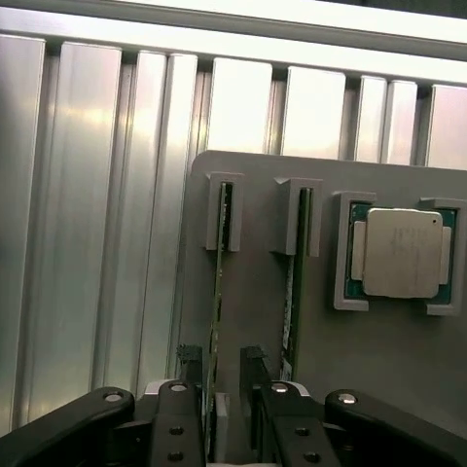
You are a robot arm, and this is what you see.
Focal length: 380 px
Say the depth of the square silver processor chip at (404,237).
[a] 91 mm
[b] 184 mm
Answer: [b] 184 mm
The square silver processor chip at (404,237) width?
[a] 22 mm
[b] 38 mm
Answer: [b] 38 mm
